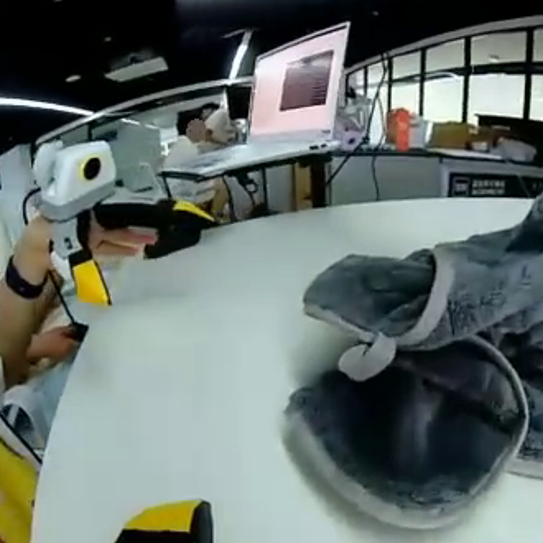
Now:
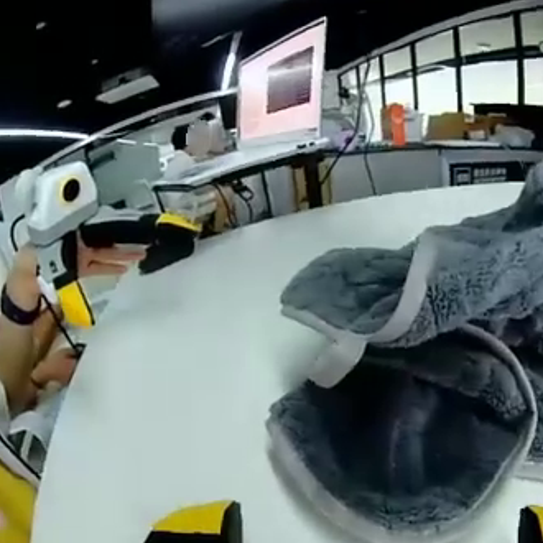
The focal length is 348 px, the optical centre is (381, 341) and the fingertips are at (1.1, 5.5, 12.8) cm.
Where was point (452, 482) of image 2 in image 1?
[454, 472]
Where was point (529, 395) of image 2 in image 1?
[522, 401]
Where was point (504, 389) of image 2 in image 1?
[501, 394]
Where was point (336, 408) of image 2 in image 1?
[350, 402]
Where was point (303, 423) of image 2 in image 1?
[321, 413]
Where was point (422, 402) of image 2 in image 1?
[428, 401]
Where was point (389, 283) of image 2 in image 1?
[406, 293]
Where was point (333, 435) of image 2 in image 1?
[349, 425]
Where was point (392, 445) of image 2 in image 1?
[402, 437]
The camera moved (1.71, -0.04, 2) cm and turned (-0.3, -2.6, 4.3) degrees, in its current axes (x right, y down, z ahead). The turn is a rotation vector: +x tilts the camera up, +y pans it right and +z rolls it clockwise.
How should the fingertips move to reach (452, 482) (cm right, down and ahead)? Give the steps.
Same point in image 1: (454, 472)
Lens distortion: noticeable, but triangulation still works here
With the camera's turn undone = (454, 472) rotated by (0.3, 2.6, -4.3) degrees = (480, 465)
Parallax in x = 480 - 452 = 28 px
Pixels from centre = 480 - 381 = 99 px
Depth = (focal length * move right - pixels from centre * move ahead) / parallax = (348 * 1.71 - 99 * 2) / 28 = (595.08 - 198) / 28 = 397.08 / 28 = 14.2 cm
Right of the camera ~ 3.1 cm
Down from the camera ~ 6.2 cm
From the fingertips = (right, down, depth) - fingertips = (3.1, 6.2, 14.2) - (1.1, 5.5, 12.8) = (2.0, 0.7, 1.4) cm
Between the fingers? maybe
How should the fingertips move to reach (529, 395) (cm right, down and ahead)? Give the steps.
Same point in image 1: (522, 401)
Lens distortion: noticeable, but triangulation still works here
With the camera's turn undone = (522, 401) rotated by (0.3, 2.6, -4.3) degrees = (545, 389)
Parallax in x = 545 - 529 = 16 px
Pixels from centre = 545 - 381 = 164 px
Depth = (focal length * move right - pixels from centre * move ahead) / parallax = (348 * 1.71 - 164 * 2) / 16 = (595.08 - 328) / 16 = 267.08 / 16 = 16.7 cm
Right of the camera ~ 7.6 cm
Down from the camera ~ 2.8 cm
From the fingertips = (right, down, depth) - fingertips = (7.6, 2.8, 16.7) - (1.1, 5.5, 12.8) = (6.5, -2.7, 3.9) cm
Between the fingers? no
